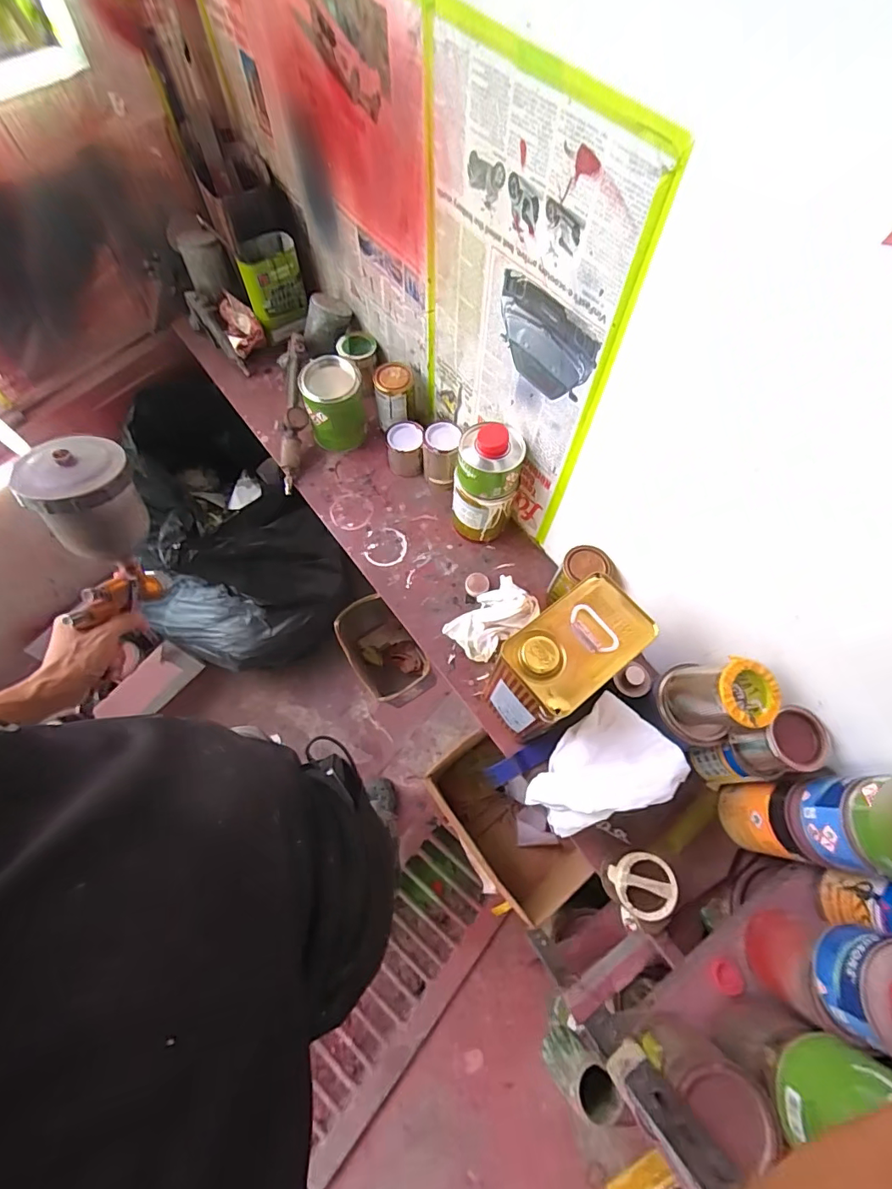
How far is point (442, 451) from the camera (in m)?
0.85
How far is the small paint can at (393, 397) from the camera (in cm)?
90.7
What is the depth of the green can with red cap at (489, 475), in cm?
79.8
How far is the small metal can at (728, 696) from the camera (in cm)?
59.3
